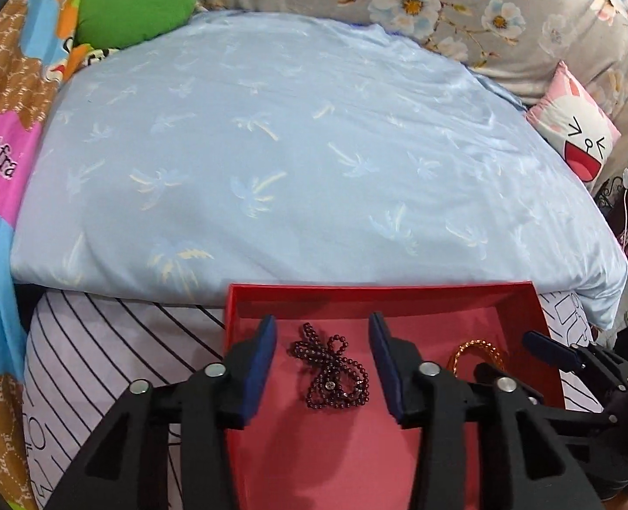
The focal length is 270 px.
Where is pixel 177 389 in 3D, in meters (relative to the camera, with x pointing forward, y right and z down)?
(0.073, -0.046, 0.045)

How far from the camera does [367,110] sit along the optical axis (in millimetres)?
287

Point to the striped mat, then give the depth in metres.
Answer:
(103,348), 0.135 metres

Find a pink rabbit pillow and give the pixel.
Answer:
[577,131]

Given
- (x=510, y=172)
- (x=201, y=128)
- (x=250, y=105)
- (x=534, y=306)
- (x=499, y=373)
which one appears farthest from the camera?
(x=510, y=172)

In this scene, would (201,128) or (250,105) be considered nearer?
(201,128)

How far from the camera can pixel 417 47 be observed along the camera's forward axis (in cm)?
58.7

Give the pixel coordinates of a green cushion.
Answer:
[138, 6]

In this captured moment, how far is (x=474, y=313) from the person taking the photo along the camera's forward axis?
8.00 inches

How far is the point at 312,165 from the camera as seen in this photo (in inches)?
8.33

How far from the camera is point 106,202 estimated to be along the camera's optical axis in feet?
0.490

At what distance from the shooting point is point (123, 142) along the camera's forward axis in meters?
0.184

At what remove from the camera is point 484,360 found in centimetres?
18.1

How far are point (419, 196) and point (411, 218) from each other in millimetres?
31

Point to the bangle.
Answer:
[476, 351]

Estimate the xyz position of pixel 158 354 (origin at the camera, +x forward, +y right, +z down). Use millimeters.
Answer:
(146, -102, 65)

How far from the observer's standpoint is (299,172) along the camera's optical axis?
204mm

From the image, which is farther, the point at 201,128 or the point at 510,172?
the point at 510,172

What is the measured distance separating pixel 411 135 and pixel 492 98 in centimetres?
62.2

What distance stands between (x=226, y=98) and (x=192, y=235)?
0.614ft

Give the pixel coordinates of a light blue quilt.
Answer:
(277,161)

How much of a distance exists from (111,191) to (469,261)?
0.289m

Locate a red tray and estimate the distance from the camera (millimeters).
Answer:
[364,297], 153 millimeters
